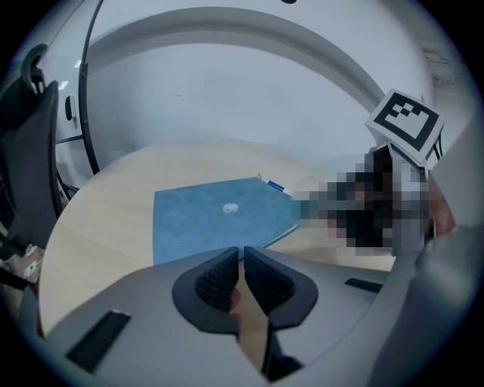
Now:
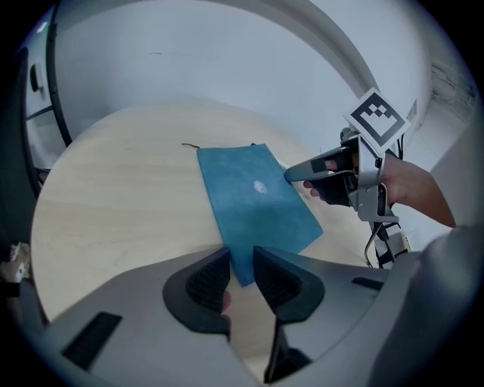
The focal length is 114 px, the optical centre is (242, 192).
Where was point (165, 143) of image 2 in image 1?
[182, 186]
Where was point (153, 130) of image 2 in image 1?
[171, 170]
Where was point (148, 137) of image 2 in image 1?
[166, 178]
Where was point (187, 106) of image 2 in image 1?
[206, 145]
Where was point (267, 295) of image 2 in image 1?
on the gripper
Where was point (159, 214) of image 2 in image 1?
hidden
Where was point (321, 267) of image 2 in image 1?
on the gripper
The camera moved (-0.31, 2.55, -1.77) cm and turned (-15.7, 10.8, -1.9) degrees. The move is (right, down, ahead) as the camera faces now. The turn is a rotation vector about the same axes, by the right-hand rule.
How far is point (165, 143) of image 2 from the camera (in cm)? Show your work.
Same point in image 1: (182, 186)
Lens distortion: too large to triangulate
Depth by eye ≈ 19.2 cm
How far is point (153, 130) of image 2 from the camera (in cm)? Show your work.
Same point in image 1: (171, 170)
Lens distortion: too large to triangulate
Depth by eye ≈ 21.1 cm
